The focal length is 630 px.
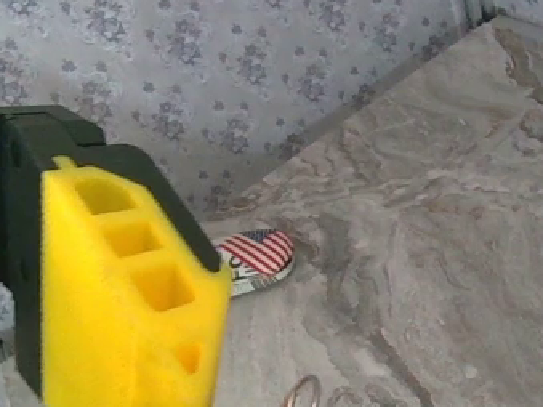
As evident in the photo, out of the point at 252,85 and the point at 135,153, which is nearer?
the point at 135,153

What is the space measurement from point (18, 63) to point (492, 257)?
18.82 inches

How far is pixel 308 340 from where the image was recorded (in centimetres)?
54.3

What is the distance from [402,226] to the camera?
1.960 ft

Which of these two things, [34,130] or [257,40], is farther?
[257,40]

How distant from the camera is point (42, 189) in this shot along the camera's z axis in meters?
0.12

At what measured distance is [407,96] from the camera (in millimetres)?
743

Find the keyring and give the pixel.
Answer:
(309, 394)

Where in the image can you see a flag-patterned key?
[253, 258]

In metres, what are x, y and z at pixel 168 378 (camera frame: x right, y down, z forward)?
(-0.017, 0.029, 0.101)

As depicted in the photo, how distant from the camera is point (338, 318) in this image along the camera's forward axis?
54.8 cm

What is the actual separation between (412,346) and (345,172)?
0.807ft

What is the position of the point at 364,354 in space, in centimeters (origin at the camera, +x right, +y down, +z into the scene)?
(7.7, 12.6, 50.9)

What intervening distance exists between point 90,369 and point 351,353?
1.377 feet

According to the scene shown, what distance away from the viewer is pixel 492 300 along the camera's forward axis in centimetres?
49.9

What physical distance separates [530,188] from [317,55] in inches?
12.54

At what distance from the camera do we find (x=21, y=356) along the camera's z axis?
0.15m

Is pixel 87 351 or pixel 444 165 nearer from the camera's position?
pixel 87 351

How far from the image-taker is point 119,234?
0.12 meters
